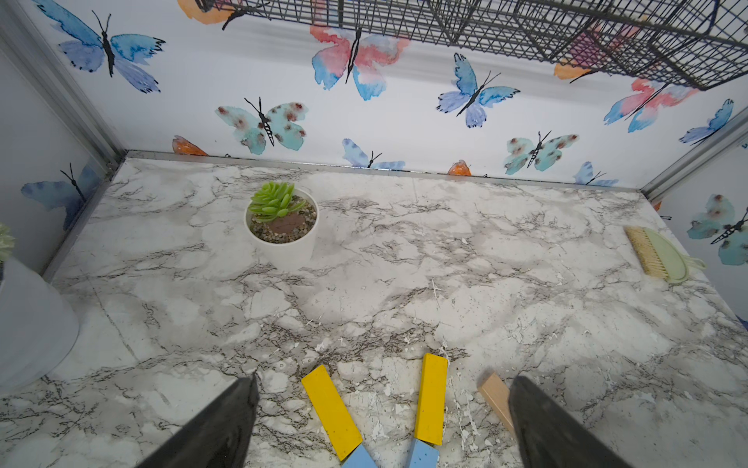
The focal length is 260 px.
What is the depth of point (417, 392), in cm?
33.3
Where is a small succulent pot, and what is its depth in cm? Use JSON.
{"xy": [286, 247], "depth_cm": 32.1}
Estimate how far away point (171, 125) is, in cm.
45.1
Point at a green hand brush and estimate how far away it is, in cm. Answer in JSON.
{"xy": [666, 264], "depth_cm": 50.9}
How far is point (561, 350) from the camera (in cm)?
39.3
